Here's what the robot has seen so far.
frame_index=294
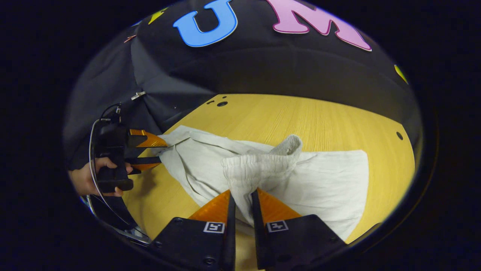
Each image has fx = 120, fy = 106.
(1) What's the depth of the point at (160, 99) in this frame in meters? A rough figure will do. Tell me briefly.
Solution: Close to 0.68 m.
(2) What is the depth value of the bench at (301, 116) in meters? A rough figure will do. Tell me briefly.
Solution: Maybe 0.36 m.
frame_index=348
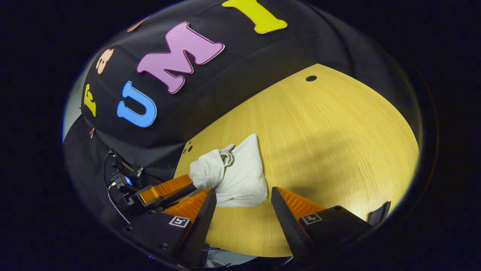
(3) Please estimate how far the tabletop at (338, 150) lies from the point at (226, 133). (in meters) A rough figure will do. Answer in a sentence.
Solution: That's roughly 0.49 m.
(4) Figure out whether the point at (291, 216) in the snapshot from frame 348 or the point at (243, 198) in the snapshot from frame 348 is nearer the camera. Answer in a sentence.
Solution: That would be the point at (291, 216) in the snapshot from frame 348.
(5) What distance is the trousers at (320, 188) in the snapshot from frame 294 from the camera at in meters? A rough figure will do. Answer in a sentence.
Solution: The camera is 0.16 m from the trousers at (320, 188) in the snapshot from frame 294.
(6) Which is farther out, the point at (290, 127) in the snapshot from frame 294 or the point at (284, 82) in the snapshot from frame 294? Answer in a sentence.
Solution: The farther one is the point at (284, 82) in the snapshot from frame 294.
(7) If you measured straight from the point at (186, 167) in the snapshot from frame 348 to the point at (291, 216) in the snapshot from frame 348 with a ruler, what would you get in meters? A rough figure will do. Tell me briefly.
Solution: Roughly 0.73 m in a straight line.
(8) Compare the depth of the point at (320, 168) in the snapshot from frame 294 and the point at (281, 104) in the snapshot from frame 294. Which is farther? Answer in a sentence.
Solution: The point at (281, 104) in the snapshot from frame 294, it's more distant.
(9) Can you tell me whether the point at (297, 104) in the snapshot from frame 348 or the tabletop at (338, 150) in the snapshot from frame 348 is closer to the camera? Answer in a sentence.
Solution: The nearer one is the tabletop at (338, 150) in the snapshot from frame 348.
